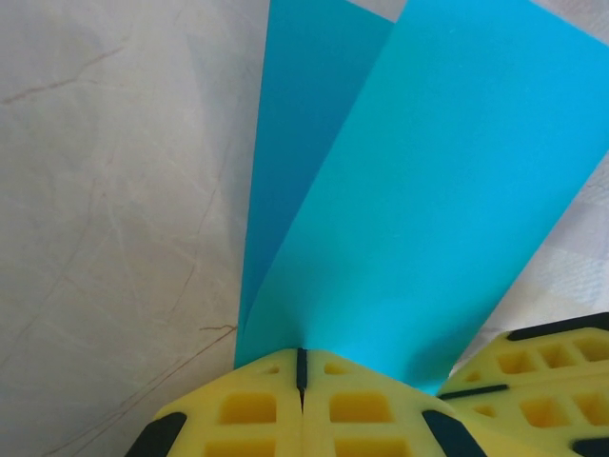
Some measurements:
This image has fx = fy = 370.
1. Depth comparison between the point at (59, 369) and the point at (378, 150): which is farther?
point at (378, 150)
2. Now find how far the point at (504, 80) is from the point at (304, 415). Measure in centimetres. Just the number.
9.6
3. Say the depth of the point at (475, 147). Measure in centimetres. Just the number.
10.1
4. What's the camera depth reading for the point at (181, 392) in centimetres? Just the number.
7.5
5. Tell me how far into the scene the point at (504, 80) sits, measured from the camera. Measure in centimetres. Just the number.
9.8
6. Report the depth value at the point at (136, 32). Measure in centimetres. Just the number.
5.4
